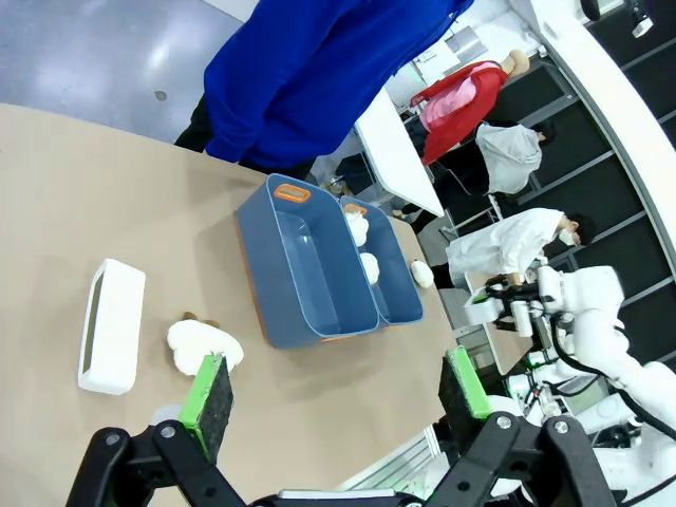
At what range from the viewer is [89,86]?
1.415 meters

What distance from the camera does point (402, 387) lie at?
80.4 centimetres

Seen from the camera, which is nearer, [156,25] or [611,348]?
[611,348]

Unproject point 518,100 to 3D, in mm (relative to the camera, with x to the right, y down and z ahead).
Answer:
(2441, -2142, 4485)

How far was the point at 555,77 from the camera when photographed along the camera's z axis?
4103 mm

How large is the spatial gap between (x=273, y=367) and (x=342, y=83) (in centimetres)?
50.3

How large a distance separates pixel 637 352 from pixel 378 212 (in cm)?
440.6

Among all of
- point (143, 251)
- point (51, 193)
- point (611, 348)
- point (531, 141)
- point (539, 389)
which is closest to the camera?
point (51, 193)

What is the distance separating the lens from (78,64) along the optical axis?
54.68 inches

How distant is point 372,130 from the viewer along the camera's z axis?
4.786ft

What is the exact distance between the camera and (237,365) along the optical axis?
507 millimetres

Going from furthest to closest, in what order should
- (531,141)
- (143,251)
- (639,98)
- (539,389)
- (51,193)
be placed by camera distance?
(639,98), (531,141), (539,389), (143,251), (51,193)

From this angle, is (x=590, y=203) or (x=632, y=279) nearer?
(x=632, y=279)

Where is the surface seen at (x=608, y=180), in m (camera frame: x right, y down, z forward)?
(3.272, -0.954, 3.740)

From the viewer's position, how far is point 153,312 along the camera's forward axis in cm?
44.2

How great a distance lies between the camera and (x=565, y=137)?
4097 mm

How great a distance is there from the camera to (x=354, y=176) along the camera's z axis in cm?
286.3

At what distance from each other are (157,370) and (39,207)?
0.249 meters

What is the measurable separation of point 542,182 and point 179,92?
4.256m

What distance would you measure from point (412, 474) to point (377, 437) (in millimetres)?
386

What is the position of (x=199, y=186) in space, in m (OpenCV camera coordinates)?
(-0.228, -0.120, 0.597)

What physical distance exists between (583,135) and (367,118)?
397.9 cm

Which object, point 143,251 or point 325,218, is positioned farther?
point 325,218
